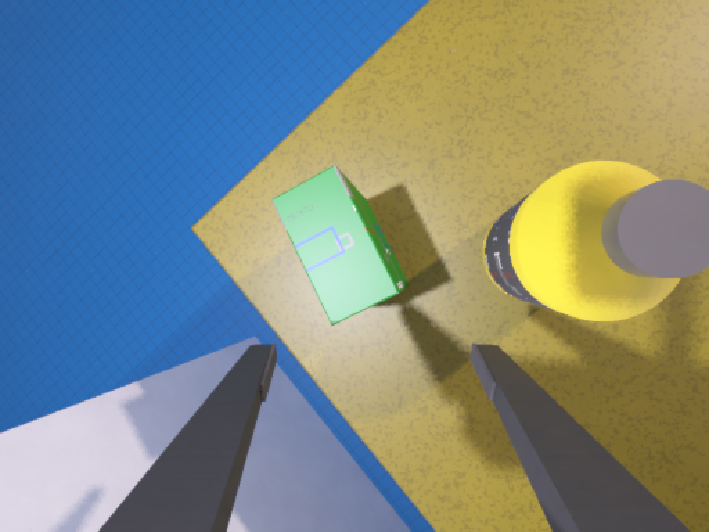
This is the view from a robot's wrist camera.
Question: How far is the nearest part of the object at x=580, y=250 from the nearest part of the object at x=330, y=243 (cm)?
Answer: 5.5 centimeters

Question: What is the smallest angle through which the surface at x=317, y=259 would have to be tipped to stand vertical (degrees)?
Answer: 90°

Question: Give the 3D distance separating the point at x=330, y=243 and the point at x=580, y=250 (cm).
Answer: 11.2 centimeters

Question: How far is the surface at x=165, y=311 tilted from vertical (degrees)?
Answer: 90°

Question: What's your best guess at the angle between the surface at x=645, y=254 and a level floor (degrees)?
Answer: 0°

